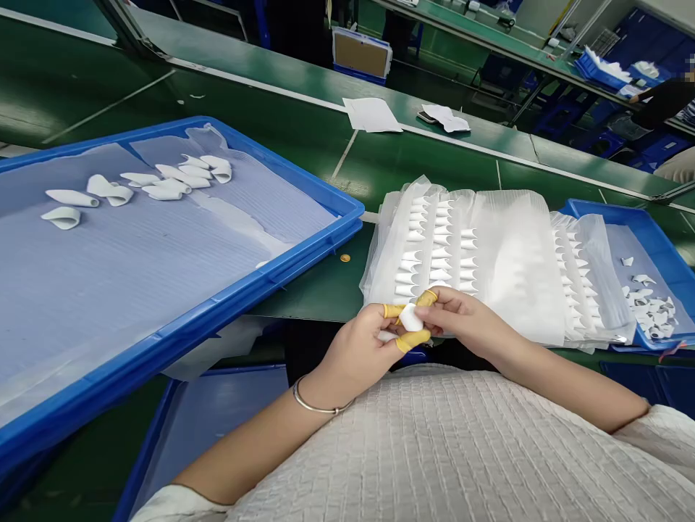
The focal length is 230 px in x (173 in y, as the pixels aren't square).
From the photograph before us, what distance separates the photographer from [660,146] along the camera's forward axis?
5.480 feet

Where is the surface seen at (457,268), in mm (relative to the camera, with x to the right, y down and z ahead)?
(191, 16, 362)

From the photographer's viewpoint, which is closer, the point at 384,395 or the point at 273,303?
the point at 384,395

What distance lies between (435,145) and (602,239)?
654 mm

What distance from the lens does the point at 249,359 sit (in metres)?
1.069

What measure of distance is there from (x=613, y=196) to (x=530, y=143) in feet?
1.604

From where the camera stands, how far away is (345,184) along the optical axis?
2.038 ft

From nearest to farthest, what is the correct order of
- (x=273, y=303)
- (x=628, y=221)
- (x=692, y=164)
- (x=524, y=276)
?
(x=524, y=276) → (x=273, y=303) → (x=628, y=221) → (x=692, y=164)

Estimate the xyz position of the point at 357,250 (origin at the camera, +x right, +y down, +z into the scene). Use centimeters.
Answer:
(2.5, -3.1, 51.1)

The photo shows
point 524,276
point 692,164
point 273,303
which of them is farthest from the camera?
point 692,164

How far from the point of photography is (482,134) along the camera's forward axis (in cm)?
79.5

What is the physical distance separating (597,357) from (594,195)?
130.5 centimetres

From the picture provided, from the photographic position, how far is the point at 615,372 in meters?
0.980

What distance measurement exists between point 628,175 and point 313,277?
1781 millimetres

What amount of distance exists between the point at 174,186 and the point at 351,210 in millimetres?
306

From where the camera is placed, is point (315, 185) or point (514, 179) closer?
point (315, 185)

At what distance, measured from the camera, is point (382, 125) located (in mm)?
755

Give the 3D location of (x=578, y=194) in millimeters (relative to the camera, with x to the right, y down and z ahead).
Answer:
(890, -355, 661)

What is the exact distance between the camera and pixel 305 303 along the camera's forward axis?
0.458m

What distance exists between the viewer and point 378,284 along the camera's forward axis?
0.355 m

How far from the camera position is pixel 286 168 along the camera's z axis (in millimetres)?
463

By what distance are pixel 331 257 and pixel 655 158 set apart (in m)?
4.129

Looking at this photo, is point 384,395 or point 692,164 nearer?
point 384,395
